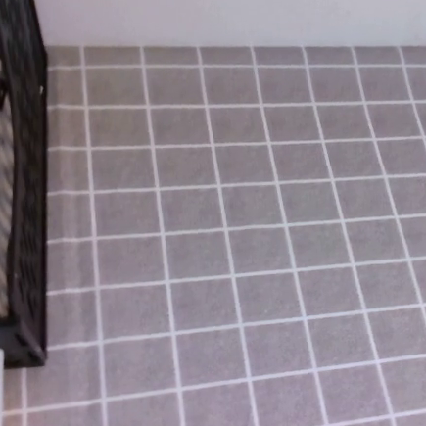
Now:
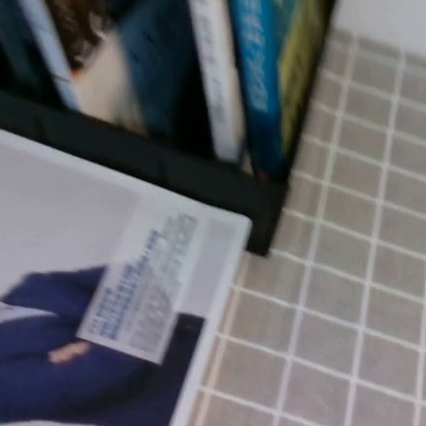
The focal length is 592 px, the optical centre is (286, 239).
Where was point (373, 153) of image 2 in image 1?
[140, 180]
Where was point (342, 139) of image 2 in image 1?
[98, 179]
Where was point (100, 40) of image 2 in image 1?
out of view
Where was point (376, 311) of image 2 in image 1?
[191, 362]
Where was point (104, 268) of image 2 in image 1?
out of view
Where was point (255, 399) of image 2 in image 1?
out of view
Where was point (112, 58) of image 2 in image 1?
out of view
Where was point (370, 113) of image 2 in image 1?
[121, 133]
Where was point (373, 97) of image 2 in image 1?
[119, 112]
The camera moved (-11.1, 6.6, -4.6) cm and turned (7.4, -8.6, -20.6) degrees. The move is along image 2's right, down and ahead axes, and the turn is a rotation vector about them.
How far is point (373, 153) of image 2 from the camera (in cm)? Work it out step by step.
Same point in image 1: (140, 180)
Lens distortion: small
Without the rotation = (140, 180) rotated by (-7.4, 8.6, 20.6) degrees = (246, 225)
Shift in x = 246 - 373 = -127 px
Pixels from centre = 246 - 286 = -40 px
Depth = (focal length · move right - pixels from centre · move ahead) / shift = (592 · (-11.1) - (-40) · (-4.6)) / (-127) = (-6571.2 - 184) / (-127) = -6755.2 / (-127) = 53.2 cm
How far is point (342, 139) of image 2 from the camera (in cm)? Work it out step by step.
Same point in image 1: (98, 179)
Lens distortion: small
Without the rotation = (98, 179) rotated by (-7.4, 8.6, 20.6) degrees = (210, 211)
Shift in x = 210 - 342 = -132 px
Pixels from centre = 210 - 286 = -76 px
Depth = (focal length · move right - pixels from centre · move ahead) / shift = (592 · (-11.1) - (-76) · (-4.6)) / (-132) = (-6571.2 - 349.6) / (-132) = -6920.8 / (-132) = 52.4 cm
